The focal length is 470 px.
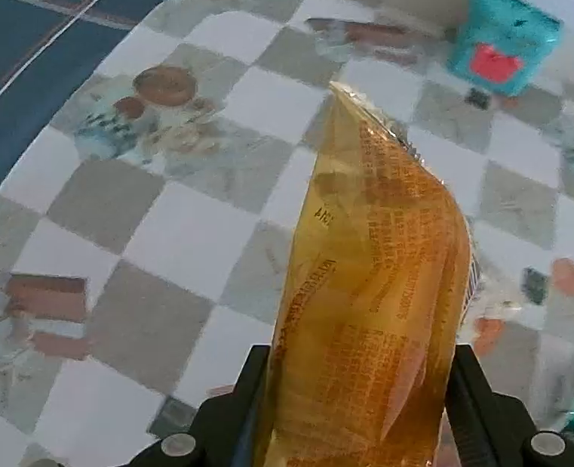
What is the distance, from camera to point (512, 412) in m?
0.079

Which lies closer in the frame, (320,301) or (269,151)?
(320,301)

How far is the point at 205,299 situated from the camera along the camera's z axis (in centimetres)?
25.9

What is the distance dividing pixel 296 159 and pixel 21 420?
238 millimetres

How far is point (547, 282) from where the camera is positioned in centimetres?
27.8

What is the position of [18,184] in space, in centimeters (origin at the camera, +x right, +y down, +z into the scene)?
(-18.8, -3.3, 28.3)

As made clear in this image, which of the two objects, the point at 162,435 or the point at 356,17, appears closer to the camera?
the point at 162,435

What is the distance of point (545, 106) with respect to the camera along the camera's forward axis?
363 mm

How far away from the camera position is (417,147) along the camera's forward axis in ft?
1.060

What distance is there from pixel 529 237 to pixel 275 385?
265 mm

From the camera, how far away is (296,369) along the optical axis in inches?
3.74

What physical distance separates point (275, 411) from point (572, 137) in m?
0.380

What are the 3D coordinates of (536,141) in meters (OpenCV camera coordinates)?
(0.205, -0.078, 0.340)

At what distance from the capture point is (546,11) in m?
0.284

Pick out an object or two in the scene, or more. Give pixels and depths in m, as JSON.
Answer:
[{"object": "orange packet", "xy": [371, 347], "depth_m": 0.092}, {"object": "table", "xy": [118, 234], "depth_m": 0.273}]

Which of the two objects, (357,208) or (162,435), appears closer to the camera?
(357,208)

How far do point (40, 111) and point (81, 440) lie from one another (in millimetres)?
237

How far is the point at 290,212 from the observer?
0.289 m
